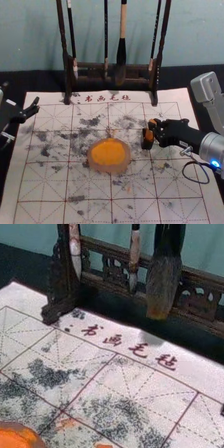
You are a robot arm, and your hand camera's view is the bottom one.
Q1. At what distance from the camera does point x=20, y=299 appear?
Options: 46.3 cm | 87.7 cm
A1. 46.3 cm

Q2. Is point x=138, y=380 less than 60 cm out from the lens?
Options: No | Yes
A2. Yes

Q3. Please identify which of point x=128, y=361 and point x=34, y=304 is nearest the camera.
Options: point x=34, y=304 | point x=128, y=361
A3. point x=128, y=361

